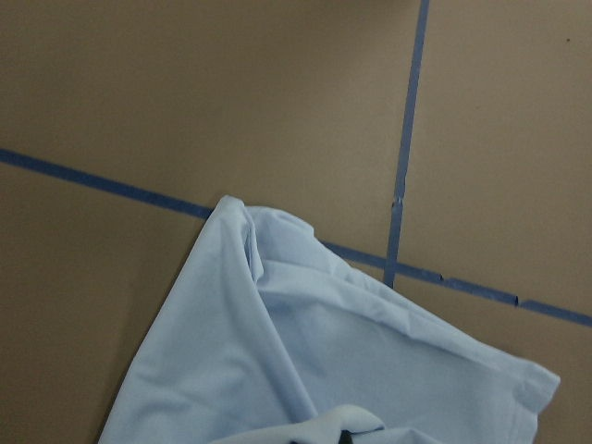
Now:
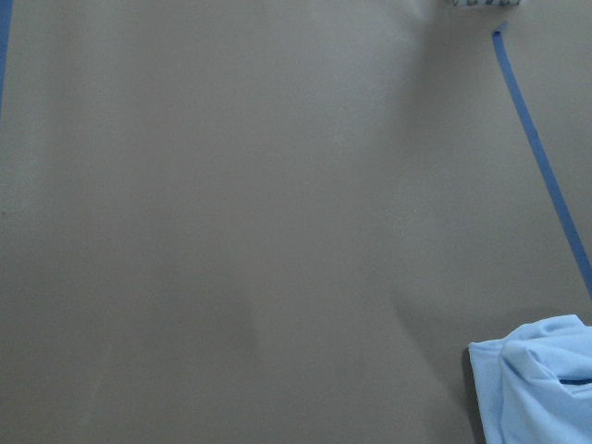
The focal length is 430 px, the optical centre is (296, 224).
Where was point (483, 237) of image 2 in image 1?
[345, 86]
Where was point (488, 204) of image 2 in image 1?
[361, 70]
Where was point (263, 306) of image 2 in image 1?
[169, 55]
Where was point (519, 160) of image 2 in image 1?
[400, 54]
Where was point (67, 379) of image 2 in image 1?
[18, 36]
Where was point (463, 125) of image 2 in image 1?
[372, 16]
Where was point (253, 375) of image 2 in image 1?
[142, 88]
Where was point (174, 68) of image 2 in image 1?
out of view
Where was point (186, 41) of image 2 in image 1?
out of view
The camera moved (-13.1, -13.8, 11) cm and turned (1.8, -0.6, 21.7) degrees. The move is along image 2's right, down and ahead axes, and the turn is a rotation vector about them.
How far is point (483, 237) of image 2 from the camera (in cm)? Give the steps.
Match in image 1: (345, 86)
Lens distortion: small
Without the rotation = (345, 86) rotated by (-1.8, 0.6, -21.7) degrees = (297, 91)
Shift in x = 297 - 483 = -186 px
Pixels from centre = 297 - 296 = 1 px
Depth = (focal length × move right - pixels from centre × move ahead) / shift = (430 × (-13.1) - 1 × 11) / (-186) = (-5633 - 11) / (-186) = -5644 / (-186) = 30.3 cm
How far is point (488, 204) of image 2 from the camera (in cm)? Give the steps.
Match in image 1: (361, 70)
Lens distortion: small
Without the rotation = (361, 70) rotated by (-1.8, 0.6, -21.7) degrees = (306, 71)
Shift in x = 306 - 488 = -182 px
Pixels from centre = 306 - 296 = 10 px
Depth = (focal length × move right - pixels from centre × move ahead) / shift = (430 × (-13.1) - 10 × 11) / (-182) = (-5633 - 110) / (-182) = -5743 / (-182) = 31.6 cm
